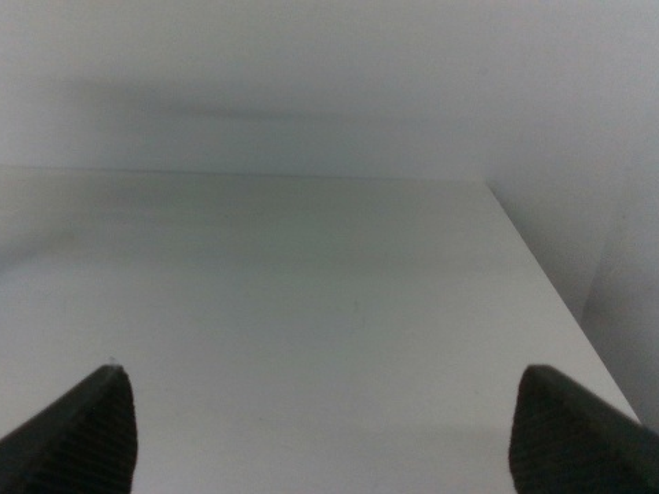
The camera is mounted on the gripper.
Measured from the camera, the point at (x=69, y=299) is 0.424m away.
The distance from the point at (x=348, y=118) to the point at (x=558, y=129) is 0.213m.
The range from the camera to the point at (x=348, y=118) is 0.624m.
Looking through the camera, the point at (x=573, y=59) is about 0.613m away.
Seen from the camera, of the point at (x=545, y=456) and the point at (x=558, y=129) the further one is the point at (x=558, y=129).
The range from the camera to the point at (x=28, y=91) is 0.582m.
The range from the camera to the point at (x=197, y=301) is 0.434m.
